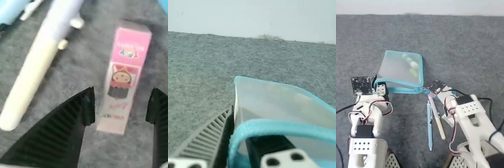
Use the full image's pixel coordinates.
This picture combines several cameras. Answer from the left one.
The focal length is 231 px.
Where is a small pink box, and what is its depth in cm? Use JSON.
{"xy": [127, 64], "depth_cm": 11.4}
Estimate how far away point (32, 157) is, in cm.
8.2
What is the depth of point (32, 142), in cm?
8.8
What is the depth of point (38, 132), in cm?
9.3
